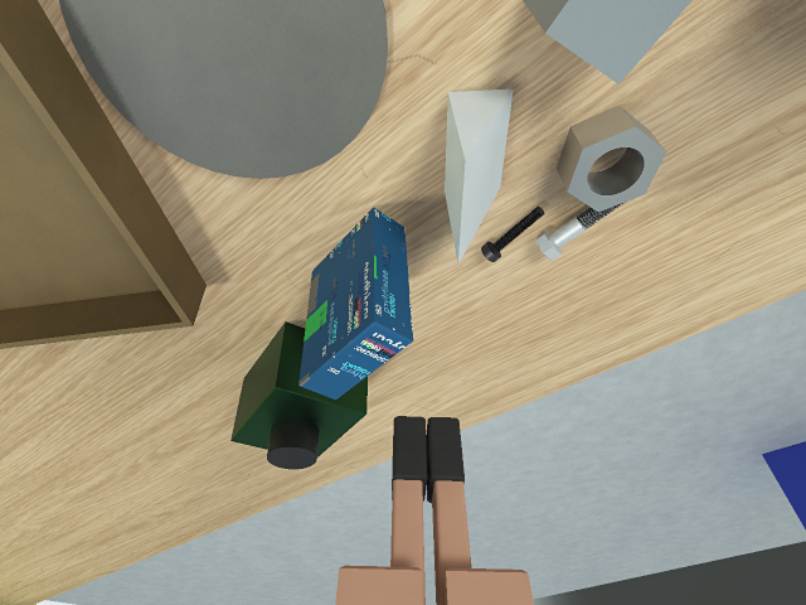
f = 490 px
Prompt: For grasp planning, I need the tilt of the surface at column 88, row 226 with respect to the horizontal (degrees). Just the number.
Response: 0

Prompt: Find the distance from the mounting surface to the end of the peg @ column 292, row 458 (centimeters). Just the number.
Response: 1.6

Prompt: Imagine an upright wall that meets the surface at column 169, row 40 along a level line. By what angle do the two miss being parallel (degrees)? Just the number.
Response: 90

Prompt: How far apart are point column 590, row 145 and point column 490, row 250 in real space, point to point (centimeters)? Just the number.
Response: 6.4

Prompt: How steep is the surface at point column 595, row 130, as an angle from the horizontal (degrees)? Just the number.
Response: 90

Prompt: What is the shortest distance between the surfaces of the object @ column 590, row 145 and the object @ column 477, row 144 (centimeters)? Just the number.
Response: 2.2

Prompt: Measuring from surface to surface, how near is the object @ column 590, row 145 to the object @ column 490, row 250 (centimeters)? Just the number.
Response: 1.6

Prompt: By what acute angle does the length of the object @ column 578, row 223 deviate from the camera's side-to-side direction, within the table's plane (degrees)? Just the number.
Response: 47

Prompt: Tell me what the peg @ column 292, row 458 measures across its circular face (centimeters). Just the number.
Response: 2.6

